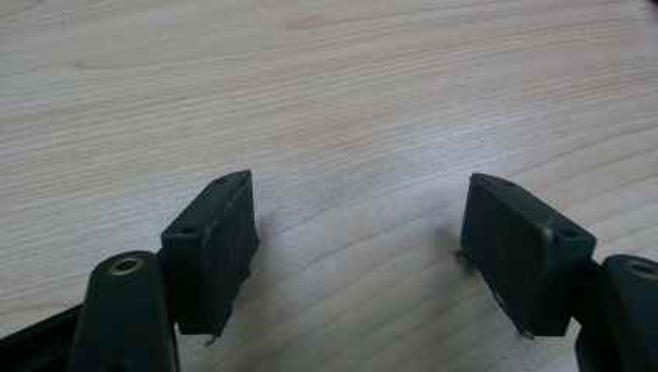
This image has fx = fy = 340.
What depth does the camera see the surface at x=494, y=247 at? 7.8 cm
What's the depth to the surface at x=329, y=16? 15.7 cm
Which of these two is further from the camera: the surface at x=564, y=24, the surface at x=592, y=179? the surface at x=564, y=24
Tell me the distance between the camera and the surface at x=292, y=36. 15.0 cm
